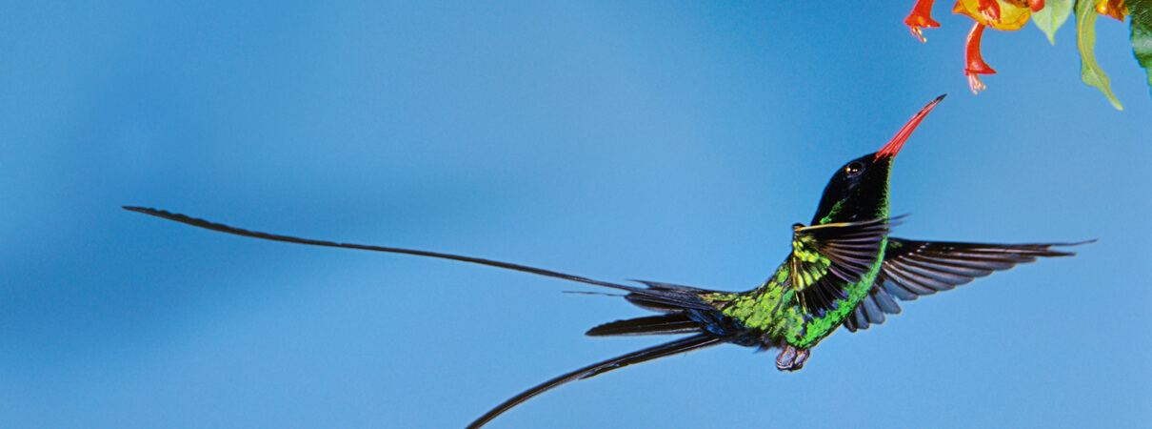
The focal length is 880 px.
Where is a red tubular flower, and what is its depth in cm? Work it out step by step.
Position in the image: (976, 60)
Opposite edges: (976, 23), (976, 92)
Apparent span = 92 - 23 = 69 px
True span ≈ 1.8 cm
Depth = focal length * true span / apparent span = 880 * 1.8 / 69 = 23.0 cm
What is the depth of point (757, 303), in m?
0.25
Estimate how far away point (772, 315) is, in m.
0.24
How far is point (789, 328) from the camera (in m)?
0.24
